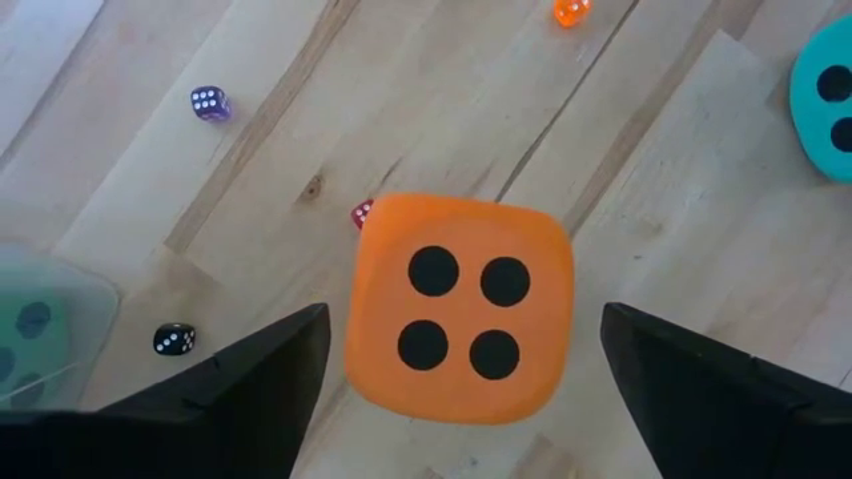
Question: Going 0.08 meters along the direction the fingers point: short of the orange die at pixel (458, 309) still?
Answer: No.

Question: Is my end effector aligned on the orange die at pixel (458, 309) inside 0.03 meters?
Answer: Yes.

